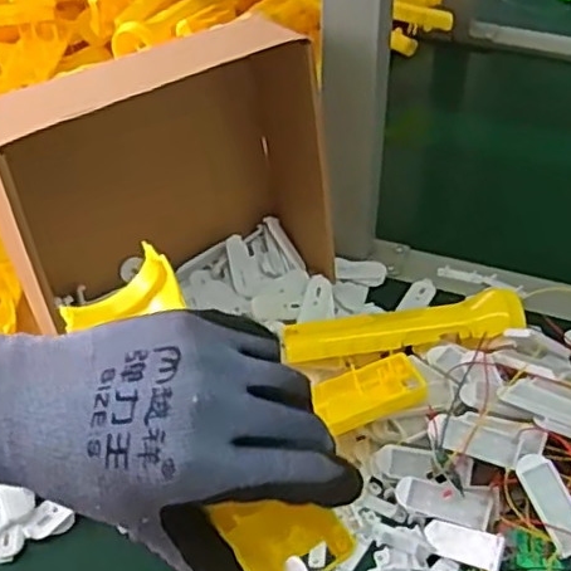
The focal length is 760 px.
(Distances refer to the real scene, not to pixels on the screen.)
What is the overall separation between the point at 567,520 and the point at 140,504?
0.24 m

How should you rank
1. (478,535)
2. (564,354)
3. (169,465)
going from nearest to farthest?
(169,465)
(478,535)
(564,354)

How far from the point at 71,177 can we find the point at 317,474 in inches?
14.99

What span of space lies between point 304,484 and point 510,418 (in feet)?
0.71

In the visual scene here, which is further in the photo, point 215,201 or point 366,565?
point 215,201

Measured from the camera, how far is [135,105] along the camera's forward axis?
54.9 cm

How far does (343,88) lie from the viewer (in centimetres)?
52.0

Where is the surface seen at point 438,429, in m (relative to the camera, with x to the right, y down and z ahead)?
(0.093, 0.088, 0.452)

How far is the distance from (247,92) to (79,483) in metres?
0.34

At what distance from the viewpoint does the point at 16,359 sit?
29.3cm

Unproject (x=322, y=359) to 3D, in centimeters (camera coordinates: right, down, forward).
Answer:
(2.5, 5.0, 50.7)

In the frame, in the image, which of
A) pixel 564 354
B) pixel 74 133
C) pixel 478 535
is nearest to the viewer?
pixel 478 535

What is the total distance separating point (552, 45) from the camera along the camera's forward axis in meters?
0.89

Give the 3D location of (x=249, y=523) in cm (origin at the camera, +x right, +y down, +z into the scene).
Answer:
(-1.4, 9.6, 29.9)

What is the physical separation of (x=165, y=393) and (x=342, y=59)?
1.016 ft

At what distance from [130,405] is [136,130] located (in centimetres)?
33.1

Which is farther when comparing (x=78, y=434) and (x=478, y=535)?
(x=478, y=535)

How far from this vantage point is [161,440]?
0.862ft

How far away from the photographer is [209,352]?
0.28 m

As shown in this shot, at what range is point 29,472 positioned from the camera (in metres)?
0.28

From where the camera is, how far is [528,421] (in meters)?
0.44

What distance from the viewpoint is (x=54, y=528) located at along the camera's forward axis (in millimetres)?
461

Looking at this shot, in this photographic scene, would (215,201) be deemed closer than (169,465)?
No
